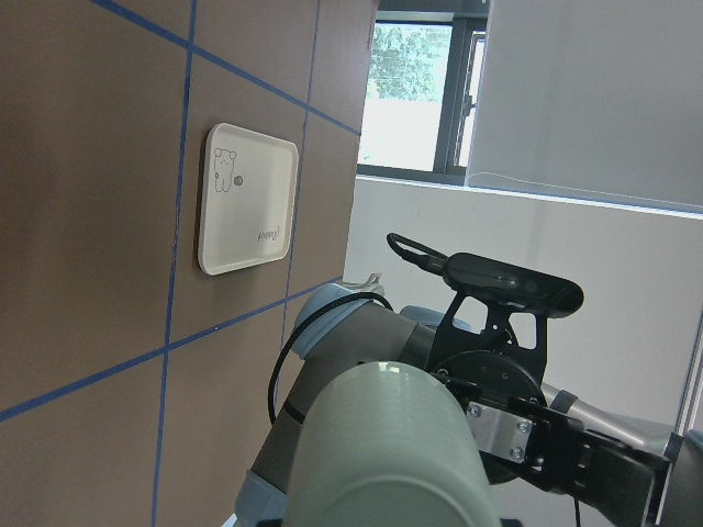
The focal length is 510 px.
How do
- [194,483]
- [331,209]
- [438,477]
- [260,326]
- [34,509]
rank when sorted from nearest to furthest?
[438,477], [34,509], [194,483], [260,326], [331,209]

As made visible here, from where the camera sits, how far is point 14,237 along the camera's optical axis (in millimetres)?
452

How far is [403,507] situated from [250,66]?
30.38 inches

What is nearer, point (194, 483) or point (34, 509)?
point (34, 509)

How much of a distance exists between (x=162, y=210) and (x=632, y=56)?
217.5 cm

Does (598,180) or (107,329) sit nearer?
(107,329)

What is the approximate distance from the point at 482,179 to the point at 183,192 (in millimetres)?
1909

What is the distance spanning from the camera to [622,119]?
2.142m

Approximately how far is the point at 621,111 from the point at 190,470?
2.155 m

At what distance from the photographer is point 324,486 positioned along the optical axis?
0.130m

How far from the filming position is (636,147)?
2139 millimetres

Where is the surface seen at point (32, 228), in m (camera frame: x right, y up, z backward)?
(-0.293, 0.034, -0.467)

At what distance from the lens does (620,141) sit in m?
2.155

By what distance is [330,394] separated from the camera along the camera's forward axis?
0.602 feet

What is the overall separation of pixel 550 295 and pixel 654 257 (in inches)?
83.54

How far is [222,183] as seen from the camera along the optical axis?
758 mm

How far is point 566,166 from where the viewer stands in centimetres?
223.7

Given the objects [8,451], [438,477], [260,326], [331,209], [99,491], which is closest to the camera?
[438,477]

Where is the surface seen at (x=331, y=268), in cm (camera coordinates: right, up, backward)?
(-5.3, -0.7, -132.1)

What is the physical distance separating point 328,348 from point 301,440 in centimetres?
28.9

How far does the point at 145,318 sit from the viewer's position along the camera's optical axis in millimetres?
645

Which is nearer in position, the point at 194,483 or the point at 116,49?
the point at 116,49

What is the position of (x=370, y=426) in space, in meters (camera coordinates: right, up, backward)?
(0.006, -0.047, -0.148)
